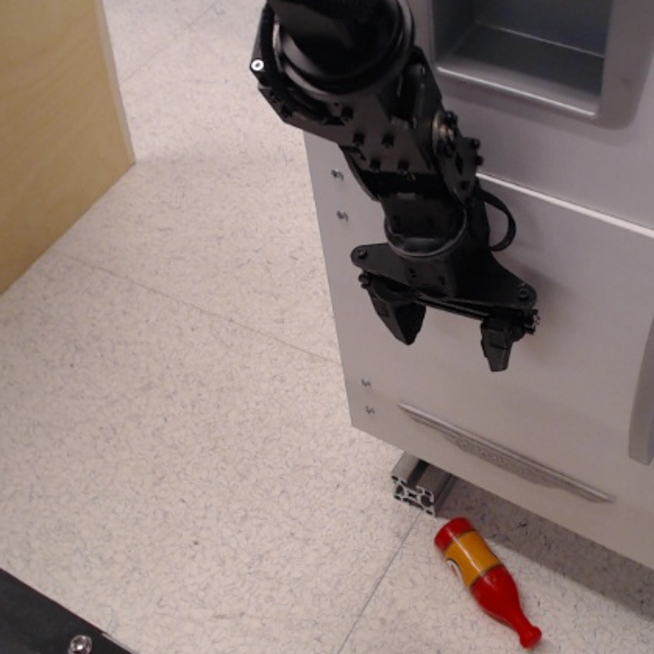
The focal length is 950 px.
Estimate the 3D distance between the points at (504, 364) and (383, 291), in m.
0.078
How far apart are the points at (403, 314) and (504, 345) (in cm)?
6.6
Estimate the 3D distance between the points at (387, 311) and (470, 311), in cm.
4.9
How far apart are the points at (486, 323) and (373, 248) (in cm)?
7.3
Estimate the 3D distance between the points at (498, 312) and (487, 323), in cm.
0.8
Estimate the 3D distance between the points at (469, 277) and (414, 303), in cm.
6.2
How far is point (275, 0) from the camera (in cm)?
30.0
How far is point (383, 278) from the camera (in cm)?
51.2
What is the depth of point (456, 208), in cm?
45.5
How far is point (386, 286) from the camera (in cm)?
51.1
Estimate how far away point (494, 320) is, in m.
0.489
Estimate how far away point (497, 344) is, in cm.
49.7
